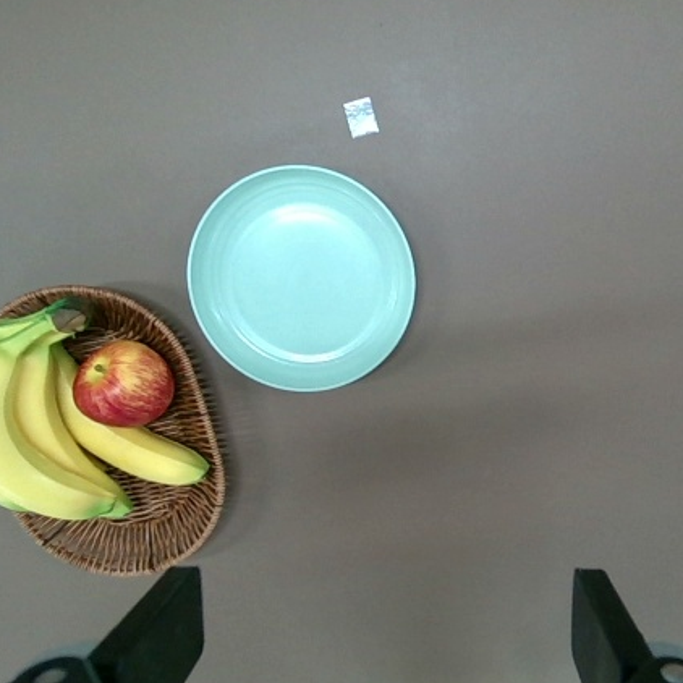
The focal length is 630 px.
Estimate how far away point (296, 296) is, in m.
0.571
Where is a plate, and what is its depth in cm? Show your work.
Location: (300, 264)
Opposite edges: (188, 278), (415, 278)
Size in the image = 415 - 188 = 227 px
Actual size ≈ 19.8 cm
Depth = focal length · actual size / size in the image = 630 · 19.8 / 227 = 55.0 cm
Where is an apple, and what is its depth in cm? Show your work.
Location: (123, 387)
Opposite edges: (123, 340), (123, 426)
Size in the image = 426 - 340 = 86 px
Actual size ≈ 7.2 cm
Depth = focal length · actual size / size in the image = 630 · 7.2 / 86 = 52.7 cm
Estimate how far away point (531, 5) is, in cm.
52.6
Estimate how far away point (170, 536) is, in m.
0.601
